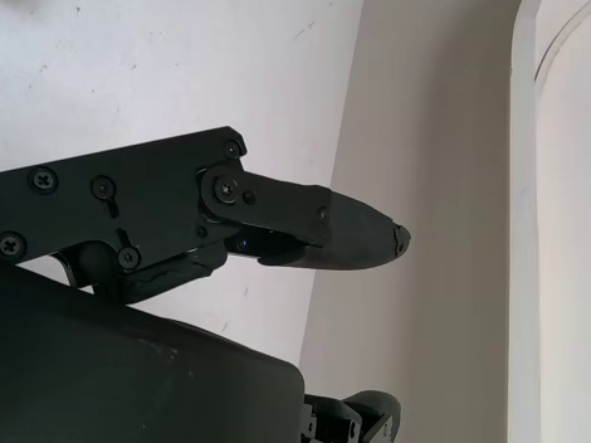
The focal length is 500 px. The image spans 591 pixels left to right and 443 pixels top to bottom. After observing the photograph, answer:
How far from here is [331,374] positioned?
2.493 feet

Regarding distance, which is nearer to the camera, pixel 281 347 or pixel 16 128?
pixel 16 128

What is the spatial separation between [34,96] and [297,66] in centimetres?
43.9

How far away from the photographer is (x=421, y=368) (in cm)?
74.1

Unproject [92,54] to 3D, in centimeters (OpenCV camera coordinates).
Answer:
(-13.3, -10.9, 32.0)

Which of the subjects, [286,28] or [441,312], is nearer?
[286,28]

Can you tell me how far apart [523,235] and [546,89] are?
38.0cm

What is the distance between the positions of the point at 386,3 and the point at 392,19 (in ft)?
0.138

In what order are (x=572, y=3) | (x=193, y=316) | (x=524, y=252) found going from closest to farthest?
(x=193, y=316)
(x=524, y=252)
(x=572, y=3)

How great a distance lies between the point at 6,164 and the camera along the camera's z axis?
0.263 metres

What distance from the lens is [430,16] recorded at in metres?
0.998

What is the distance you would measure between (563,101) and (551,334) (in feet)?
1.466

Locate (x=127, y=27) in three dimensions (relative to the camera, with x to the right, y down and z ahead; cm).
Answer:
(-12.1, -13.9, 35.2)

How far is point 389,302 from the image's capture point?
2.586 ft

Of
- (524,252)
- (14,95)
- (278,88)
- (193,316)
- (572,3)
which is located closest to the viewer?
(14,95)

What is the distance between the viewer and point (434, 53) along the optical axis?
0.969 metres

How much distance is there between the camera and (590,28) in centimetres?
98.5

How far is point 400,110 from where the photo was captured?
3.079 ft

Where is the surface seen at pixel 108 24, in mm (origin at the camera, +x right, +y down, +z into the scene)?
(-127, -134, 334)

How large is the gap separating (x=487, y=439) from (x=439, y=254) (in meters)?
0.280

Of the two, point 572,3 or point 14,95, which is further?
point 572,3

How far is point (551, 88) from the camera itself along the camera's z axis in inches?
37.36

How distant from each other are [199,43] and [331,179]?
0.438 m
